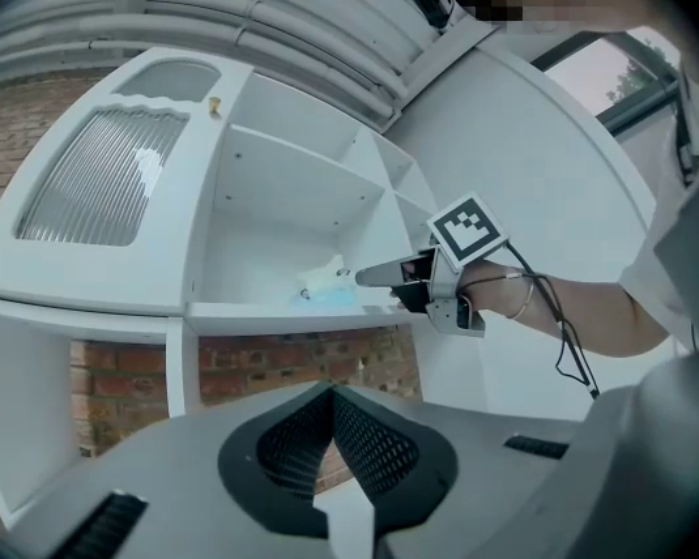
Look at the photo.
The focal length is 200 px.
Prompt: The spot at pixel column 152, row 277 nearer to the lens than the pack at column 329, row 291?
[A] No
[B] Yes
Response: [B]

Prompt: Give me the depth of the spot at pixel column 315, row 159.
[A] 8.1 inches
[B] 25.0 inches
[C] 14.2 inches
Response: [C]

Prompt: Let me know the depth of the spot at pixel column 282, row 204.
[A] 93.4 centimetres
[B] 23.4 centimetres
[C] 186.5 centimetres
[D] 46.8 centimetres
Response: [D]

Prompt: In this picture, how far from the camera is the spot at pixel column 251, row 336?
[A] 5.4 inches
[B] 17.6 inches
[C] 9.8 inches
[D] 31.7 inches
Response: [B]

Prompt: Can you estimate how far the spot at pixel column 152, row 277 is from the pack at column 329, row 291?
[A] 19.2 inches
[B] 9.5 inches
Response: [B]

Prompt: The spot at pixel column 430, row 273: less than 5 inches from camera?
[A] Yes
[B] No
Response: [B]

